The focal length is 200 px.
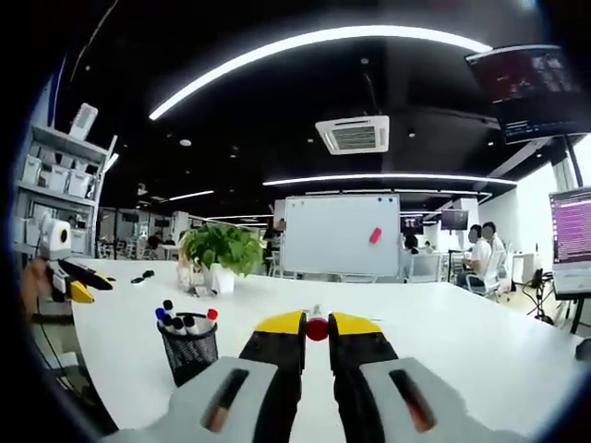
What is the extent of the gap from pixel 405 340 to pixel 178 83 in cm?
296.1

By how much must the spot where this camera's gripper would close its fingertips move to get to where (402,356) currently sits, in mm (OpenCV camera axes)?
(164, 193, 148)

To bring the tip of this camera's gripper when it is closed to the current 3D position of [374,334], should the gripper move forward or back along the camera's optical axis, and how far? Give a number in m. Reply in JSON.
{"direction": "back", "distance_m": 0.053}

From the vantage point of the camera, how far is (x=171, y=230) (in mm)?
4951

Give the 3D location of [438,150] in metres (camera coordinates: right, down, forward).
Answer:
(2.362, -1.375, 2.824)

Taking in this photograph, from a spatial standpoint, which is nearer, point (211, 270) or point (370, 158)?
point (211, 270)

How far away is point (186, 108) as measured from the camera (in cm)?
195.3

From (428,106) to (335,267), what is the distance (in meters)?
2.376

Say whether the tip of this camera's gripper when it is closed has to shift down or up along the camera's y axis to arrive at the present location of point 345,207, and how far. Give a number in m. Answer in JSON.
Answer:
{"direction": "up", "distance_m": 0.194}

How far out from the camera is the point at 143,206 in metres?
4.662

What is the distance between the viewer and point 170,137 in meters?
2.507

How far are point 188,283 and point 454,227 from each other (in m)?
3.647

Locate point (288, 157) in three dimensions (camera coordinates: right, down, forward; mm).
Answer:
(-396, -1286, 3505)

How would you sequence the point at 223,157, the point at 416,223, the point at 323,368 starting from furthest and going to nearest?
the point at 223,157 → the point at 416,223 → the point at 323,368

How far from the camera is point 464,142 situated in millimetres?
2375

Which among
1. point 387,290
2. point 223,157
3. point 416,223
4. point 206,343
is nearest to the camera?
point 206,343

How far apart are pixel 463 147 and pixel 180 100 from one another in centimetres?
452.2

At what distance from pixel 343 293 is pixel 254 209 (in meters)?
4.869

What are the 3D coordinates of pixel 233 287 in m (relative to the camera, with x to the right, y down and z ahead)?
(-0.344, 0.279, 0.800)

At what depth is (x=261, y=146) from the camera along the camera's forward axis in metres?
3.125

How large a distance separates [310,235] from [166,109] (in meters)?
2.552

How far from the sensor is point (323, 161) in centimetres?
365.8

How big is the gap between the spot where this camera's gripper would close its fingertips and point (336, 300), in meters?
0.674

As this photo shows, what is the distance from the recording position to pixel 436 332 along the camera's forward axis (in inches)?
13.53

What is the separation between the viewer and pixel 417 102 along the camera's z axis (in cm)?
185.0

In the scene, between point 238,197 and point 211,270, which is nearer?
point 211,270

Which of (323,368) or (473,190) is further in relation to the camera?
(473,190)
